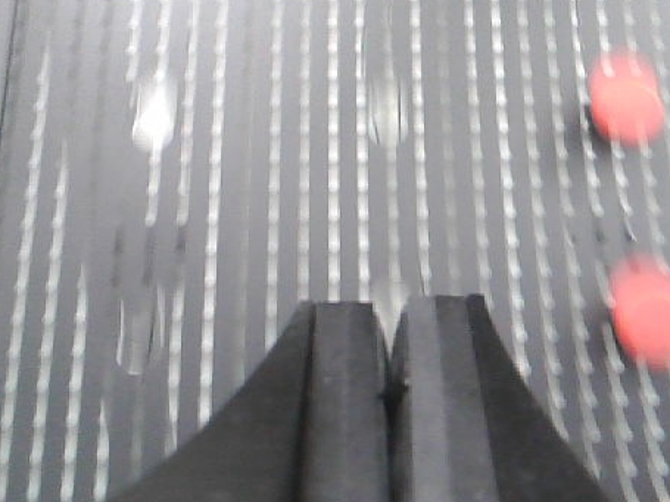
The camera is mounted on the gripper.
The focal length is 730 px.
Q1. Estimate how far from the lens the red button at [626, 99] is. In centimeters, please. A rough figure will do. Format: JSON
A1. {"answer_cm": 37}

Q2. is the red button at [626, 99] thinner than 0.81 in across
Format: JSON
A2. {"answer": false}

